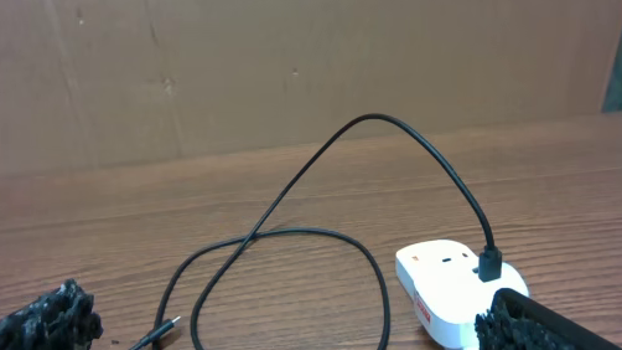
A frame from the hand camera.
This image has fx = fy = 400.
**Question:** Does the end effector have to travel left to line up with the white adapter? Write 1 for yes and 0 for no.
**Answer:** 0

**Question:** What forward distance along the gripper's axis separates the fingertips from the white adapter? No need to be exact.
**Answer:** 127 millimetres

